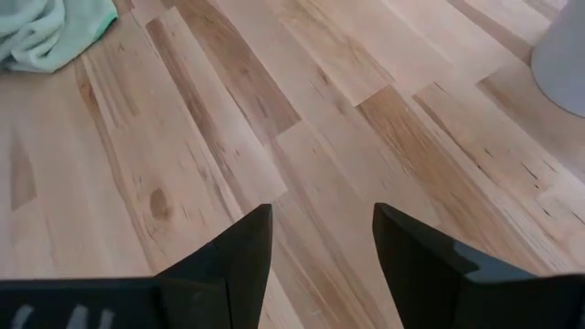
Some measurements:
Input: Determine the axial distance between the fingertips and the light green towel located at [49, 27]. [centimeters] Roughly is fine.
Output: Around 28 cm.
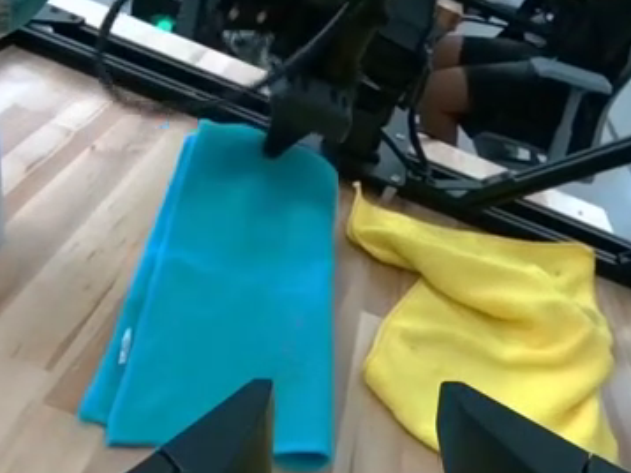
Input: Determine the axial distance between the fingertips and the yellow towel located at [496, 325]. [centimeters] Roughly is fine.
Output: Around 36 cm.
